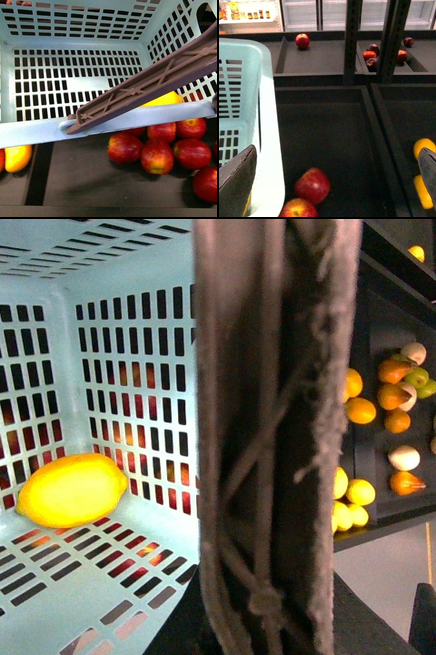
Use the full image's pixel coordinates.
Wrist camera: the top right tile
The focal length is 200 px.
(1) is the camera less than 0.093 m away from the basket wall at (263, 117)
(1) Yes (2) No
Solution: (2) No
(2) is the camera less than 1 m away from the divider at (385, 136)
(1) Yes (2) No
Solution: (1) Yes
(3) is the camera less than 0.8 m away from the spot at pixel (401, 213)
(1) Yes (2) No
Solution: (1) Yes
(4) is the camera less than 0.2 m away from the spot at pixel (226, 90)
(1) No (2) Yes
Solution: (1) No
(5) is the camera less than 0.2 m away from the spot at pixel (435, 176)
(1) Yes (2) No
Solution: (1) Yes
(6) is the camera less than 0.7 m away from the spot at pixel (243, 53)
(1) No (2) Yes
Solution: (2) Yes
